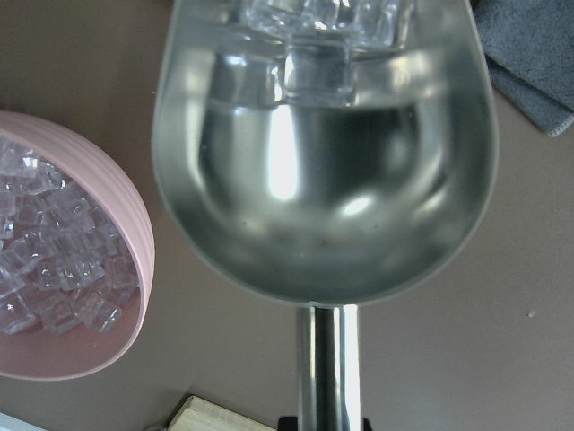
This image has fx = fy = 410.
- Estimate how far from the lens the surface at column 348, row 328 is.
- 12cm
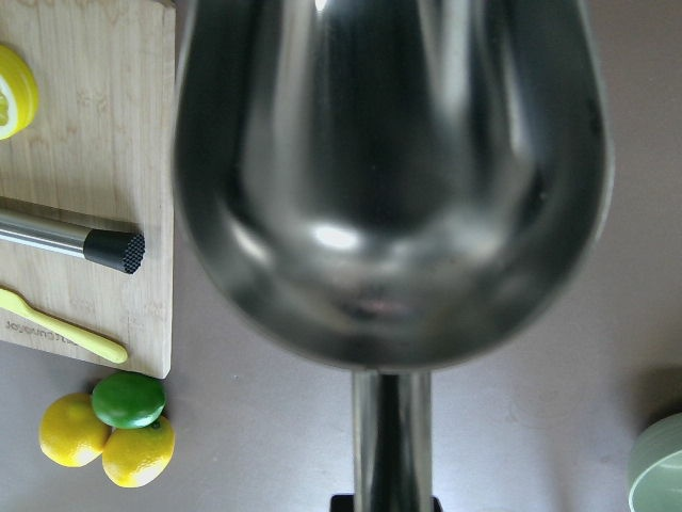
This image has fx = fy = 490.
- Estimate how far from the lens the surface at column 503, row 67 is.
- 11cm
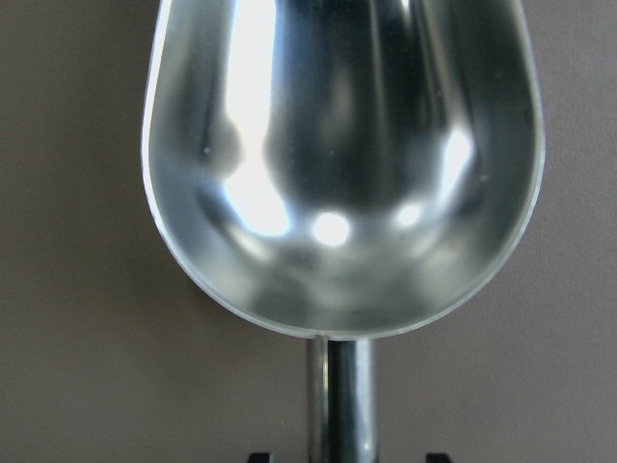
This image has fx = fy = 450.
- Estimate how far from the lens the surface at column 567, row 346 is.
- 16cm
